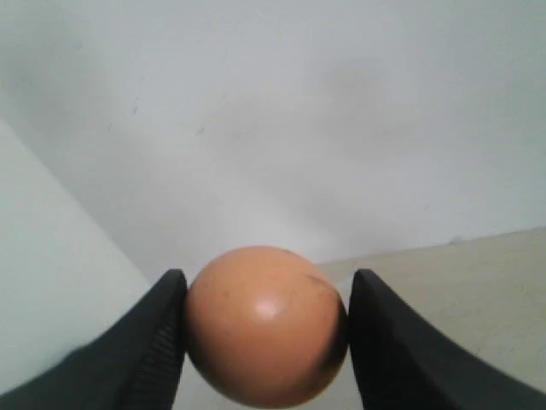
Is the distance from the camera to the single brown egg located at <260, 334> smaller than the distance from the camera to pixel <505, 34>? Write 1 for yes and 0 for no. 1
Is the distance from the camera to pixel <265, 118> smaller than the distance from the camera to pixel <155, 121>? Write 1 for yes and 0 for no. 1
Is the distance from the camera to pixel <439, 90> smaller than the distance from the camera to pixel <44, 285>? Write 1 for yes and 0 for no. 1
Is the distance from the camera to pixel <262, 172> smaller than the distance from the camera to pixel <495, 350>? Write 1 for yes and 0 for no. 0
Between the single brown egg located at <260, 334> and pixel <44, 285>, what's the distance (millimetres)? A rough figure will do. 784 millimetres
